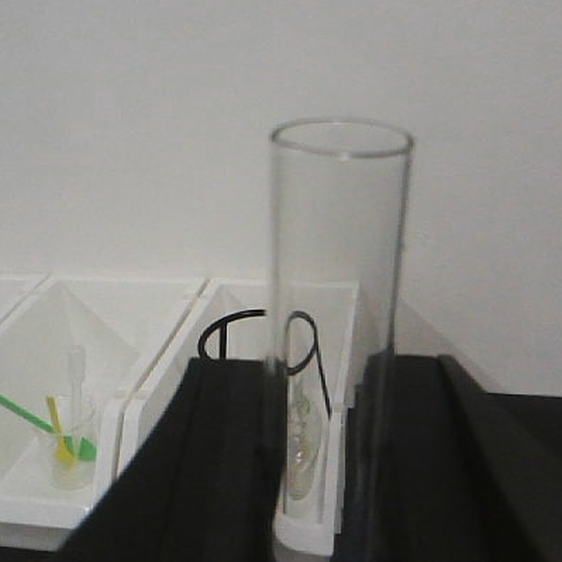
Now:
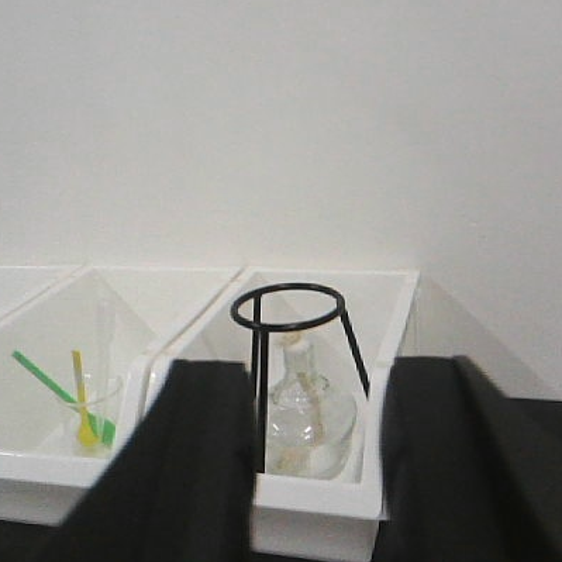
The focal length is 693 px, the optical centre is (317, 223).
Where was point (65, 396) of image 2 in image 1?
[42, 425]
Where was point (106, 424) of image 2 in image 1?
[83, 444]
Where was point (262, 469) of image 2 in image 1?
hidden
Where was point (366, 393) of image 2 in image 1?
[331, 412]
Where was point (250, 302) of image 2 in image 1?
[215, 333]
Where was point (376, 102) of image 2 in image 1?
[335, 125]
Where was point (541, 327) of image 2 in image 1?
[494, 332]
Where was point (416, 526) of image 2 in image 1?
on the gripper
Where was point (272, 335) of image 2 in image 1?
hidden
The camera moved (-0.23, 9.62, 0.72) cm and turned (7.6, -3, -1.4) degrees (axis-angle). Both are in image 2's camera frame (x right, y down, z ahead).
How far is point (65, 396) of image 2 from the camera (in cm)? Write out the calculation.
In image 1: (42, 425)
Lens distortion: small
Without the rotation = (42, 425) rotated by (-7.6, 3, 1.4) degrees = (65, 517)
Disparity in y = 517 - 396 = 121 px
Pixels from centre = 517 - 223 = 294 px
Depth = (focal length * move down - pixels from centre * move ahead) / disparity = (693 * 9.62 - 294 * 0.72) / 121 = (6666.66 - 211.68) / 121 = 6454.98 / 121 = 53.3 cm
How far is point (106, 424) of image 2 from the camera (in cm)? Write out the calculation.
In image 1: (83, 444)
Lens distortion: small
Without the rotation = (83, 444) rotated by (-7.6, 3, 1.4) degrees = (105, 540)
Disparity in y = 540 - 424 = 116 px
Pixels from centre = 540 - 223 = 317 px
Depth = (focal length * move down - pixels from centre * move ahead) / disparity = (693 * 9.62 - 317 * 0.72) / 116 = (6666.66 - 228.24) / 116 = 6438.42 / 116 = 55.5 cm
